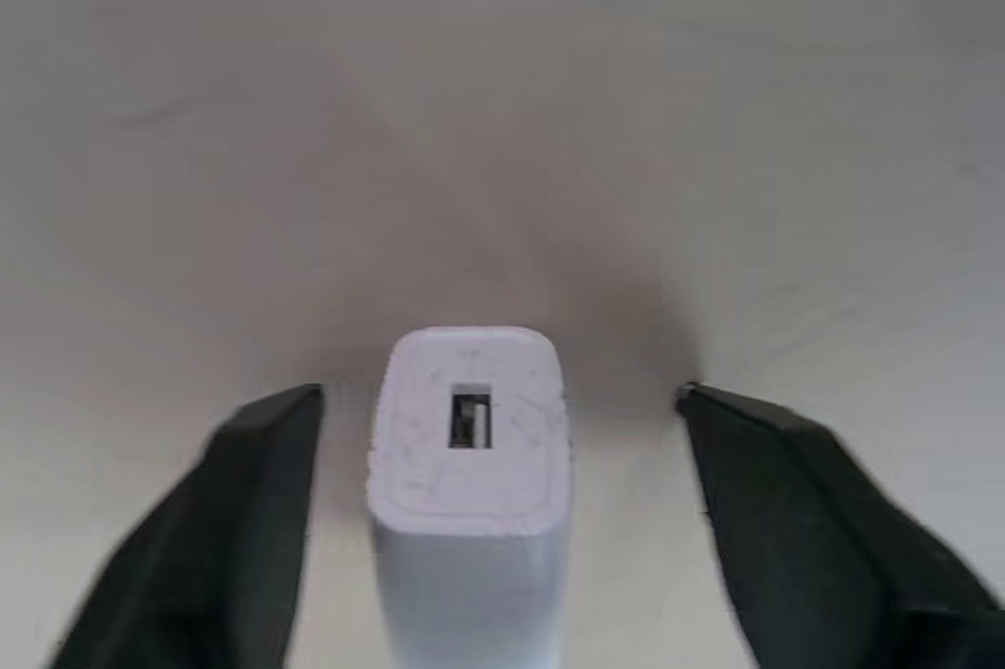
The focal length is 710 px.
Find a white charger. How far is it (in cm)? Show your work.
Position in the image: (472, 459)
Endpoints: (375, 542), (564, 542)
Apparent span = 564 − 375 = 189 px
Real span ≈ 2.2 cm
Depth = focal length × real span / apparent span = 710 × 2.2 / 189 = 8.3 cm
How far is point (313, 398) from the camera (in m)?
0.105
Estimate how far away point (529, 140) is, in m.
0.086
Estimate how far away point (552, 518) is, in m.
0.079
